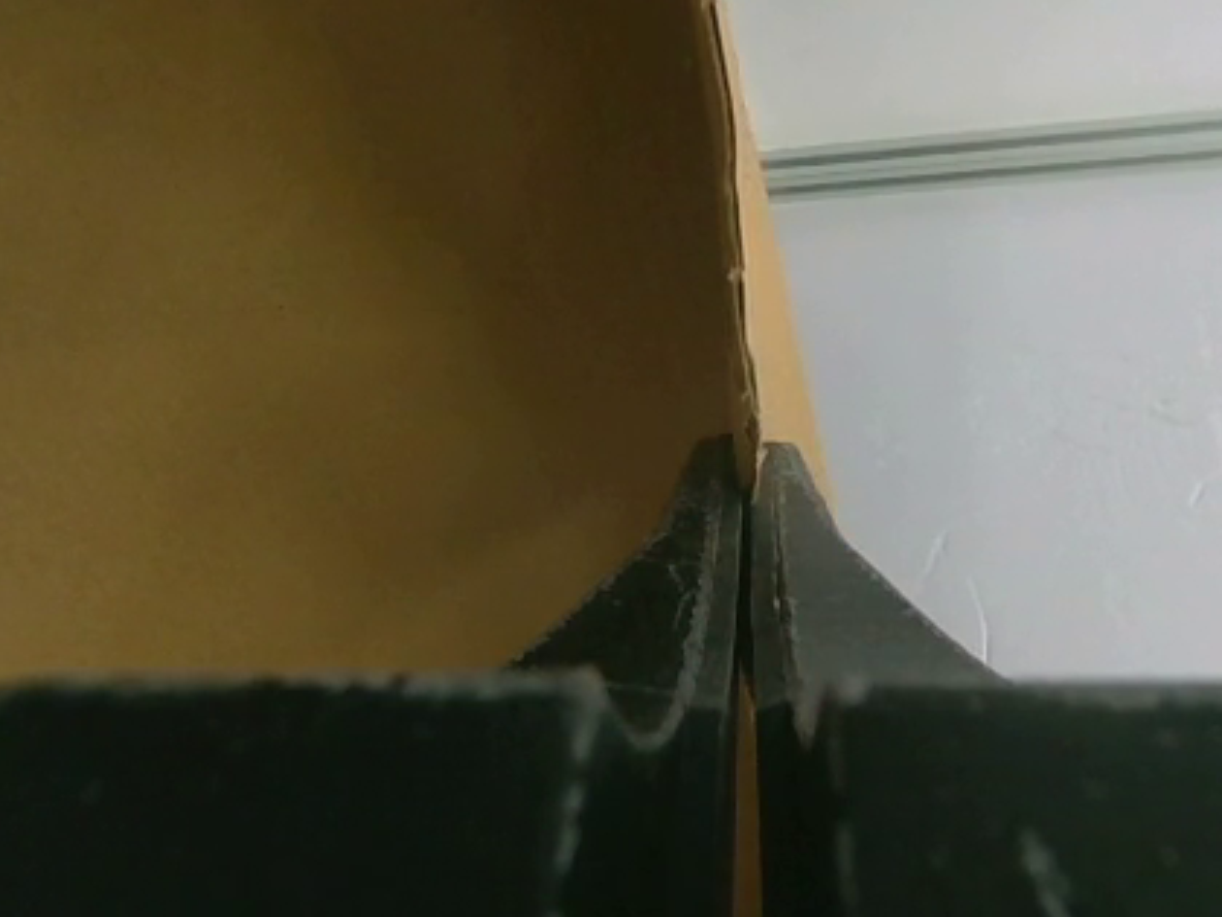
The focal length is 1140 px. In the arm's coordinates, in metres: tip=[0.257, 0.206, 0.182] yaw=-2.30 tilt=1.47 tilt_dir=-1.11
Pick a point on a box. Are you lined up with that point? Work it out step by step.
Box: at (306, 292)
Where the gripper would land if it went straight down: (183, 486)
Error right in the image ≈ -0.006 m (measured parallel to the ground, though from here the point appears right of the landing spot)
Error up in the image ≈ 0.027 m
Image right, in the arm's axes = (cos(yaw), sin(yaw)) = (cos(-2.30), sin(-2.30)) = (-0.666, -0.746)
Image up, in the arm's axes = (-sin(yaw), cos(yaw)) = (0.746, -0.666)
Move = error right × image right + error up × image up = -0.006 × (-0.666, -0.746) + 0.027 × (0.746, -0.666) = (0.024, -0.014) m
Goal = tip + move = (0.257, 0.206) + (0.024, -0.014) = (0.281, 0.192) m
Length of the move = √(0.024² + (-0.014)²) = 0.028 m
Lined up (within 0.02 m)? 0.028 ≥ 0.02, so no
